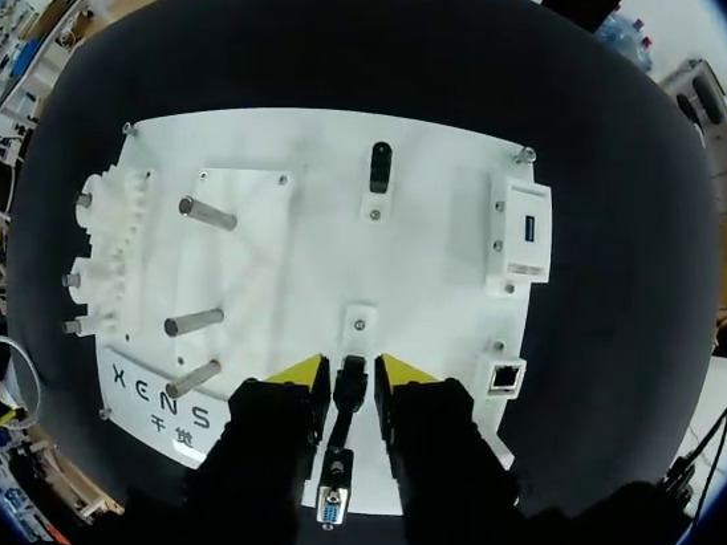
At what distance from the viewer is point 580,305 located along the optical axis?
0.146m

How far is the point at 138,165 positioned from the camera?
14.2cm

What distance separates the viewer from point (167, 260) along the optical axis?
141 millimetres

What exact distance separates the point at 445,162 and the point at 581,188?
108 millimetres

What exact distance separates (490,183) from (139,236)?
0.710ft

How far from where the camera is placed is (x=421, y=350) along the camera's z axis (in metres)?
0.138

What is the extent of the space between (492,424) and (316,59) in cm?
26.0

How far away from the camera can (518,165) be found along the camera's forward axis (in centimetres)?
13.8

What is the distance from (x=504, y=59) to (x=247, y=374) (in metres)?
0.276

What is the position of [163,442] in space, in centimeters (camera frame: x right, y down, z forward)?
(-14.6, 12.8, 13.9)

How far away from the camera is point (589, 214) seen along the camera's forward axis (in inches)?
5.72

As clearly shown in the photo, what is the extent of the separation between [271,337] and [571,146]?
0.232 m

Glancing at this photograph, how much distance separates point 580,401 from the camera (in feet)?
0.479

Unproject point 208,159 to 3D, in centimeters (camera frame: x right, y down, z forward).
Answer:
(-9.4, -6.7, 14.1)

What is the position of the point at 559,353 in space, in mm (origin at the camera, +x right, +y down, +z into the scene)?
(128, 55, 146)

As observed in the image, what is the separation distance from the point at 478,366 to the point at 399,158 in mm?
118

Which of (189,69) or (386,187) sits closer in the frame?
(386,187)

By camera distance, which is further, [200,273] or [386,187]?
[200,273]

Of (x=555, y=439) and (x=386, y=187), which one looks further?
(x=555, y=439)

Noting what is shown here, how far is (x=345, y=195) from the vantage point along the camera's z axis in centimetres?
14.0

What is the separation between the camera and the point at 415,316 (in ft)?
0.454
